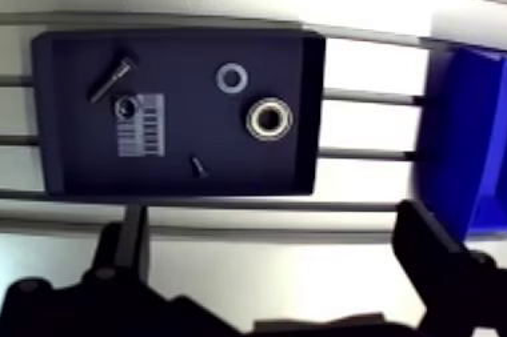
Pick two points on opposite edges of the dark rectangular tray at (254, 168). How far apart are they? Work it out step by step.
Actual size ≈ 20.8 cm
Opposite edges: (38, 113), (319, 113)
Apparent size = 319 - 38 = 281 px
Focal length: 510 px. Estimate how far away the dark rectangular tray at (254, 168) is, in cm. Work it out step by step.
Depth = focal length × actual size / apparent size = 510 × 20.8 / 281 = 37.8 cm
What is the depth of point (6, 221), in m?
0.43
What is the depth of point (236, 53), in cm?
37.4
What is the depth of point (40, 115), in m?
0.36
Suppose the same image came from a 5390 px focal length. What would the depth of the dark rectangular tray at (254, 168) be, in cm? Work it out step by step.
Depth = focal length × actual size / apparent size = 5390 × 20.8 / 281 = 399.0 cm
